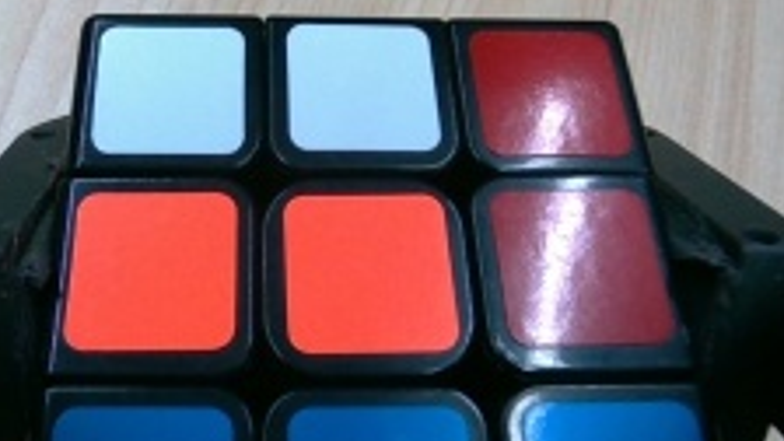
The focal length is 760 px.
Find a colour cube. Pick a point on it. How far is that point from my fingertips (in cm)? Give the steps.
Where the fingertips would meet: pixel (347, 199), depth ~ 11.2 cm
Colour cube: pixel (369, 414), depth ~ 6.7 cm
Forward = object depth - fingertip depth = 6.7 - 11.2 = -4.5 cm
Right of the fingertips ~ -0.2 cm
Down from the fingertips ~ 1.8 cm
Straight-line distance = sqrt(forward**2 + right**2 + down**2) = sqrt((-4.5)**2 + (-0.2)**2 + 1.8**2) = 4.9 cm
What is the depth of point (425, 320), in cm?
7.1
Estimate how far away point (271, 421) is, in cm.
6.7
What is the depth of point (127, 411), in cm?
6.7
